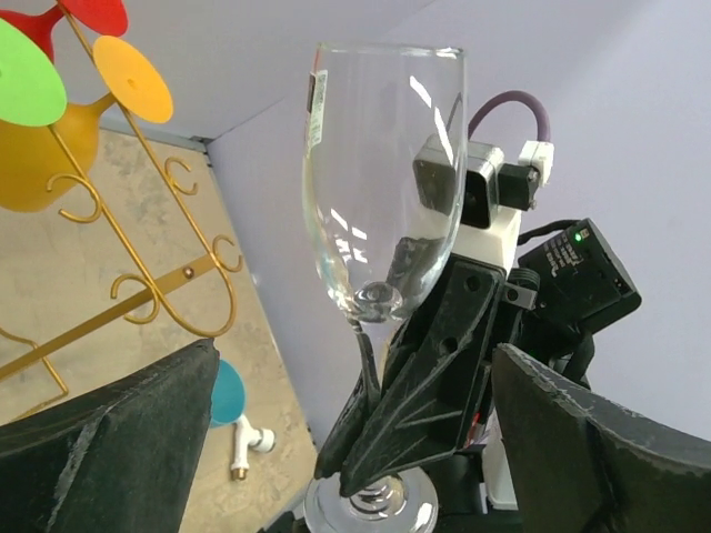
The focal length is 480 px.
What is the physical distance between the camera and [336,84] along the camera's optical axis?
5.84 inches

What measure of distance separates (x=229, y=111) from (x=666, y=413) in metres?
0.978

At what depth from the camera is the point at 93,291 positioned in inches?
26.68

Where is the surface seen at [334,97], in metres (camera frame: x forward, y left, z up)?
(0.149, 0.006, 0.052)

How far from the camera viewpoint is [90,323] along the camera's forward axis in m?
0.404

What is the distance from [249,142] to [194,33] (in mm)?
330

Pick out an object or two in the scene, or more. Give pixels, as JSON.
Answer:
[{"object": "orange glass", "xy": [24, 161]}, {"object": "red glass", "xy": [97, 14]}]

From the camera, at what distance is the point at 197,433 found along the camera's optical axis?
12.9cm

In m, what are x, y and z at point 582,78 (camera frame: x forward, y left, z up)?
(0.776, -0.380, 0.315)

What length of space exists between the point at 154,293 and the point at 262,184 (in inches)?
29.52

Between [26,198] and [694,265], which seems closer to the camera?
[26,198]

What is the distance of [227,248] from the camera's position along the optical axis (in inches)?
38.60

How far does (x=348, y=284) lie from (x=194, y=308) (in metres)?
0.716

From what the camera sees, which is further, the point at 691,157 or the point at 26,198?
the point at 691,157

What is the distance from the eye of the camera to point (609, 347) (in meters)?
0.770

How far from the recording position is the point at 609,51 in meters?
0.757

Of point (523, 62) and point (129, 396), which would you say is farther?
point (523, 62)

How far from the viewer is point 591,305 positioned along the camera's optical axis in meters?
0.294
